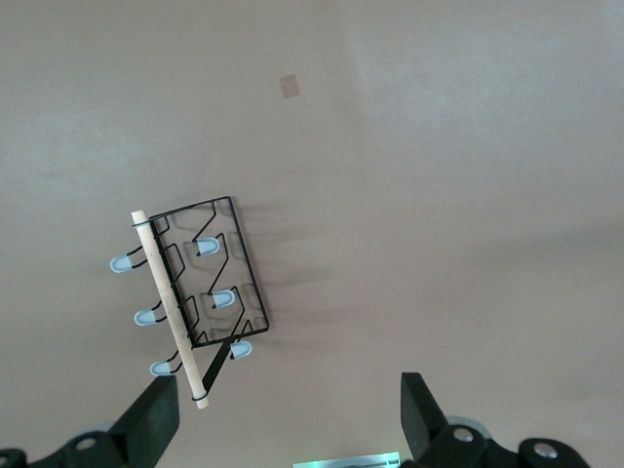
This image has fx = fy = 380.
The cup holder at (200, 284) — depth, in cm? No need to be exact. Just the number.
61
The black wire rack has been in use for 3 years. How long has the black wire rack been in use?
3 years
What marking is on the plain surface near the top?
There is a small, slightly darker tan square on it.
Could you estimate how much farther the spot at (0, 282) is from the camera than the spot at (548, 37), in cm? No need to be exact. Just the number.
8
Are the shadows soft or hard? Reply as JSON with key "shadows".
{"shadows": "soft"}
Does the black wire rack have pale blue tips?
Yes, its wire prongs have pale blue tips.
